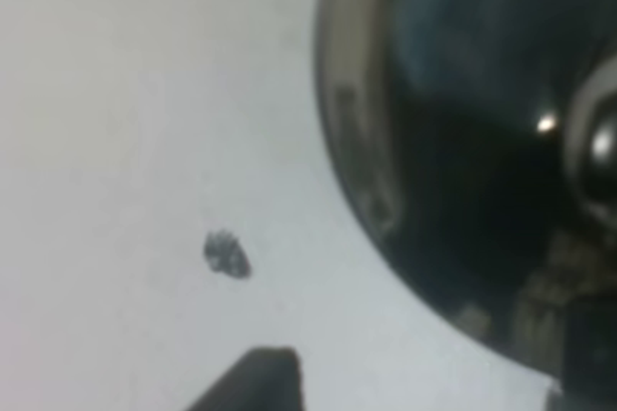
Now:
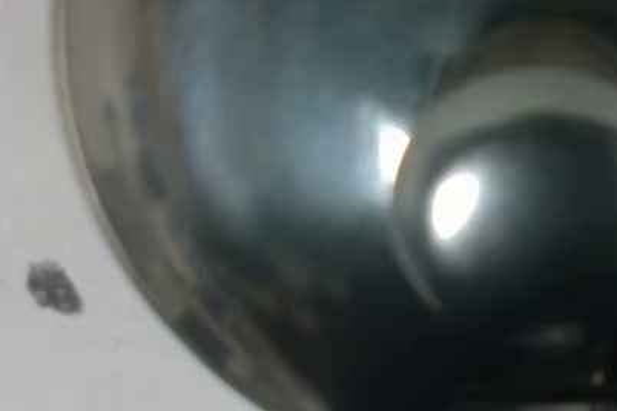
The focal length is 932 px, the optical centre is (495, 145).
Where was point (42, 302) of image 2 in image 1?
[215, 268]
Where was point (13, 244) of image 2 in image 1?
[194, 214]
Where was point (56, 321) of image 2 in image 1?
[225, 283]
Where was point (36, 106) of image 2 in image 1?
[227, 93]
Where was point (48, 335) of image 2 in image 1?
[217, 296]
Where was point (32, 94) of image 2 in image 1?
[225, 82]
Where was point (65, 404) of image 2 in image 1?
[226, 359]
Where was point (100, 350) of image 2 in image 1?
[263, 311]
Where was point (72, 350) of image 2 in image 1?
[238, 311]
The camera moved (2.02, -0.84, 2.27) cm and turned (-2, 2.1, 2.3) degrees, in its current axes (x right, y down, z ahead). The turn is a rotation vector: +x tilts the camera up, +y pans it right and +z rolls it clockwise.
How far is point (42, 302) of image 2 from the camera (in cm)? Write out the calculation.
Same point in image 1: (215, 268)
Lens distortion: small
With the camera's turn undone = (215, 268) rotated by (2, -2.1, -2.3) degrees = (183, 248)
Disparity in x = 183 − 42 = 141 px
Pixels from centre = 183 − 495 = -312 px
Depth = (focal length × move right − pixels from centre × move ahead) ÷ disparity = (932 × 2.02 − (-312) × 2.27) ÷ 141 = (1882.64 − (-708.24)) ÷ 141 = 2590.88 ÷ 141 = 18.4 cm
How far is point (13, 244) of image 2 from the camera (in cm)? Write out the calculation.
Same point in image 1: (194, 214)
Lens distortion: too large to triangulate
Depth ≈ 18.4 cm
